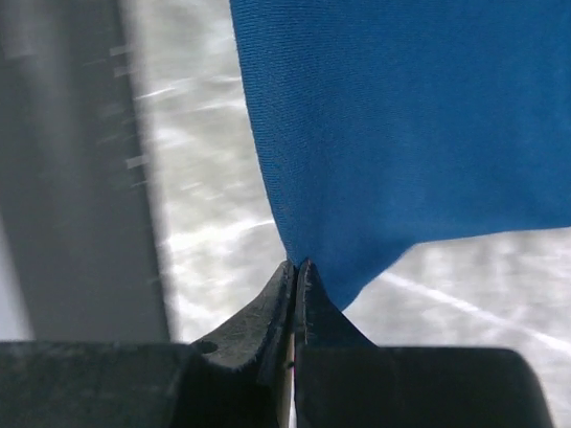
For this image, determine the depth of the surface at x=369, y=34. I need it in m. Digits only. 0.177
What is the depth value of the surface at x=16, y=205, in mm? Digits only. 283
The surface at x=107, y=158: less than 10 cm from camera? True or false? false
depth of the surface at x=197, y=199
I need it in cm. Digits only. 25.6
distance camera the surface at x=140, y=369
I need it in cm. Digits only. 3.3
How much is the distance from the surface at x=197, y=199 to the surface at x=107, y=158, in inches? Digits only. 2.4
